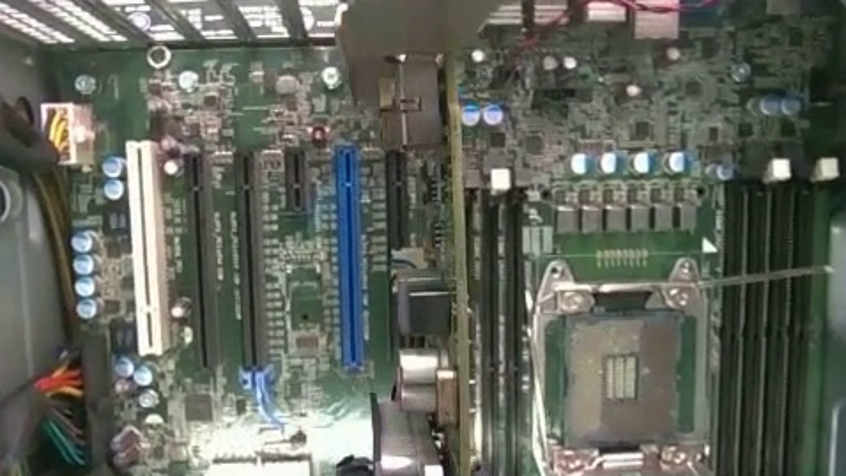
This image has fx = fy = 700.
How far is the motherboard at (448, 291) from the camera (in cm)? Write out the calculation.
Real span ≈ 31.6 cm
Edges: (77, 287), (822, 296)
Span in pixels = √((822 − 77)² + (296 − 287)²) = 745 px
Depth = focal length × real span / span in pixels = 700 × 31.6 / 745 = 29.7 cm
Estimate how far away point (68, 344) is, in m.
0.285
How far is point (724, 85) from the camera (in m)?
0.290
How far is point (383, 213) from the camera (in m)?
0.290
